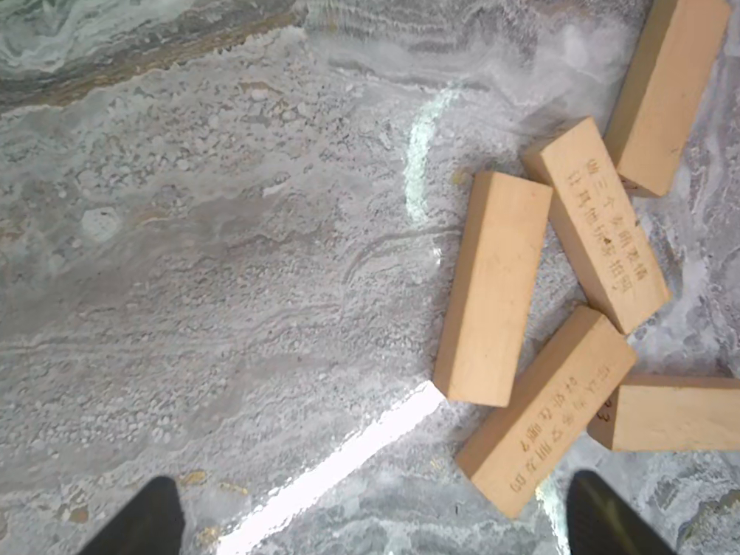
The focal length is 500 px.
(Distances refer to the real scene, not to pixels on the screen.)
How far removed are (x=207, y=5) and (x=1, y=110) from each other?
0.07 meters

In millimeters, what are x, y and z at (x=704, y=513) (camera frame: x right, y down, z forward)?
(149, 96, 233)

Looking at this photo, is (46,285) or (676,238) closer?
(46,285)

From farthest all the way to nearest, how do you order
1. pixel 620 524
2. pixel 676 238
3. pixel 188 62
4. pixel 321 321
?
pixel 676 238 > pixel 321 321 > pixel 188 62 > pixel 620 524

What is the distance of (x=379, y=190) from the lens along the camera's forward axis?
17.1 centimetres

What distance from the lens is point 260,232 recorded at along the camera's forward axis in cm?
16.4

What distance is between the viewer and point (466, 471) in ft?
0.61

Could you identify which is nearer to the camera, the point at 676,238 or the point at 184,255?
the point at 184,255

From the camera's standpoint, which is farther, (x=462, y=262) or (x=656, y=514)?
(x=656, y=514)

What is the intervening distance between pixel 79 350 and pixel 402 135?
0.12m

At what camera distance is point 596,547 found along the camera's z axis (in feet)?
0.29

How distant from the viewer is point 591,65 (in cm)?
18.4

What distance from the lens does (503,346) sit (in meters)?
0.18

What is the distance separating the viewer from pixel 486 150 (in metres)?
0.18

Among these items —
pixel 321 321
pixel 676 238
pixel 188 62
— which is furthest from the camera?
pixel 676 238

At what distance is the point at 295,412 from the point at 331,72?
10.9cm

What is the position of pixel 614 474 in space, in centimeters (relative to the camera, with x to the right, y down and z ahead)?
(10.2, 7.5, 21.7)

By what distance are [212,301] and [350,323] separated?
4.7 cm

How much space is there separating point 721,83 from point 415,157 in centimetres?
14.1

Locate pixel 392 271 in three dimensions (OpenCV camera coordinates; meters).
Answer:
(0.008, -0.003, 0.177)

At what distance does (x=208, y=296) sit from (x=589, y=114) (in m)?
0.15

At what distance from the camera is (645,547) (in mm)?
78

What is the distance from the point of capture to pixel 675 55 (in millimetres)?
176
